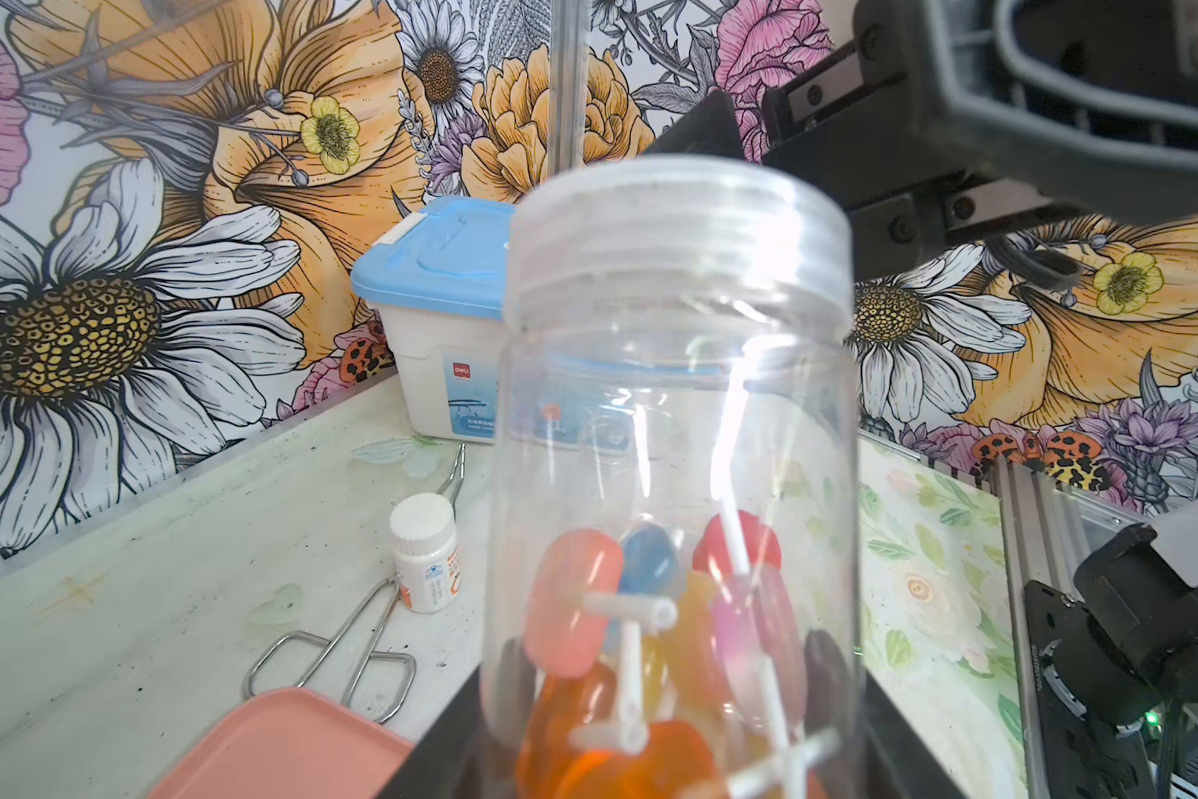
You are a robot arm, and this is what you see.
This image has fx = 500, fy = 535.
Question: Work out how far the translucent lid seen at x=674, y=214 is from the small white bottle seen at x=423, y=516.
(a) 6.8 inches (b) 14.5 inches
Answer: (b)

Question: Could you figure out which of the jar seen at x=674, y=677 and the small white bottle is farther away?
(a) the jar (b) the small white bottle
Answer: (b)

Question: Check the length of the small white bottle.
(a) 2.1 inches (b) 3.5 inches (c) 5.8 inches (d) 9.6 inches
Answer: (b)

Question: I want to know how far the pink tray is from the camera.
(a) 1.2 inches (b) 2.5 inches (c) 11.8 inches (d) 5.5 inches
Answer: (c)

